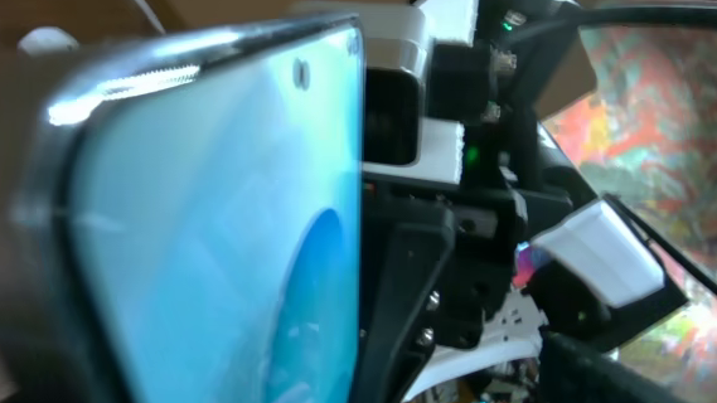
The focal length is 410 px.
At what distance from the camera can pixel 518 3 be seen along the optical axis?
168mm

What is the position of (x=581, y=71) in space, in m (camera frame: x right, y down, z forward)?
(0.455, -0.266, 0.828)

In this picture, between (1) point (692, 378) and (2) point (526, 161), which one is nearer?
(2) point (526, 161)

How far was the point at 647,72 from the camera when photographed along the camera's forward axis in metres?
2.23

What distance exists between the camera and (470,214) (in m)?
0.15

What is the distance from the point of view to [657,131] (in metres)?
2.35

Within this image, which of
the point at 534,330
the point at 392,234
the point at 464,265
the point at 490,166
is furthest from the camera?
the point at 534,330

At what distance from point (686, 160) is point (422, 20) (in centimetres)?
301.5

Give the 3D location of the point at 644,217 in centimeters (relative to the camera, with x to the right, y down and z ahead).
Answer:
(182.3, 10.1, 257.3)

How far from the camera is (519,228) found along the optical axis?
146mm

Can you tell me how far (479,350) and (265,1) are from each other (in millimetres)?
727

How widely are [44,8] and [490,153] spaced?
0.60m

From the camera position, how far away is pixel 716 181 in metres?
2.44

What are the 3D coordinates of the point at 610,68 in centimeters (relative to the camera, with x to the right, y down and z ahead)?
(138.8, -73.2, 223.4)

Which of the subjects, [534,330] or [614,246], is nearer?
[614,246]

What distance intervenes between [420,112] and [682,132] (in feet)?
9.61

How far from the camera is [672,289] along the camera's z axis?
1.227 feet

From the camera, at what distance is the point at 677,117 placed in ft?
7.58

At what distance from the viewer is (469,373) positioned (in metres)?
0.45

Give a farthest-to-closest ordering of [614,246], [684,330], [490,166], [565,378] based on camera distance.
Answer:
[684,330] > [614,246] > [490,166] > [565,378]

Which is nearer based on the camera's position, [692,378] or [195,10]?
[195,10]

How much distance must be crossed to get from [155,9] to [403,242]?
2.709ft
